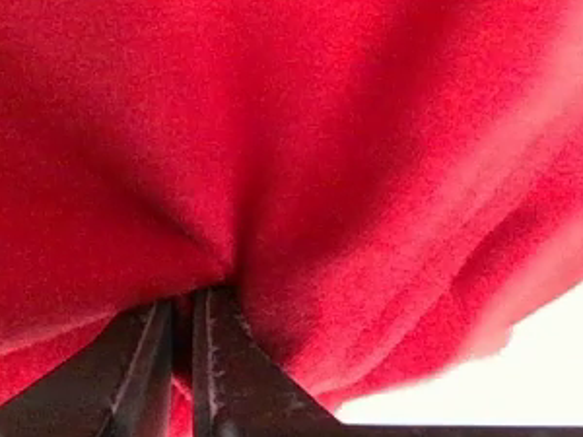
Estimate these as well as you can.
Input: Guess how far the spot at [512, 158] is from the lens.
A) 23.2 cm
B) 65.3 cm
C) 13.8 cm
D) 38.9 cm
Output: C)
Input: Distance of the spot at [335, 142] from the lens?
A) 12.7 cm
B) 6.4 cm
C) 49.9 cm
D) 25.2 cm
Output: A)
Input: which is nearer, the spot at [564, 235] or the spot at [208, 123]
A) the spot at [564, 235]
B) the spot at [208, 123]
Output: B)
Input: I need the actual distance from the spot at [208, 123] to the spot at [107, 43], not the on-screen one.
A) 2.1 cm
B) 3.3 cm
Output: A)
